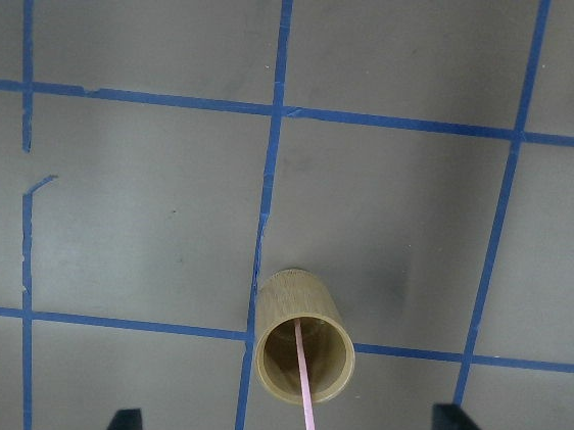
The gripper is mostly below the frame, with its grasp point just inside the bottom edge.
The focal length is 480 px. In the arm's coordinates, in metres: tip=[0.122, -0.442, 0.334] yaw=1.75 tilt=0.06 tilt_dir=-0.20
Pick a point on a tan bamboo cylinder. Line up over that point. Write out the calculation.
Tan bamboo cylinder: at (293, 295)
Spot straight below the gripper: (268, 247)
Offset right in the picture ≈ 0.020 m
Offset up in the picture ≈ -0.029 m
Picture right, in the arm's axes = (cos(yaw), sin(yaw)) = (cos(1.75), sin(1.75)) = (-0.178, 0.984)
Picture up, in the arm's axes = (-sin(yaw), cos(yaw)) = (-0.984, -0.178)
Move = offset right × picture right + offset up × picture up = 0.020 × (-0.178, 0.984) + (-0.029) × (-0.984, -0.178) = (0.025, 0.025) m
Goal = tip + move = (0.122, -0.442) + (0.025, 0.025) = (0.147, -0.417) m
Distance to move = √(0.025² + 0.025²) = 0.035 m
Lined up already (within 0.02 m)? 0.035 ≥ 0.02, so no
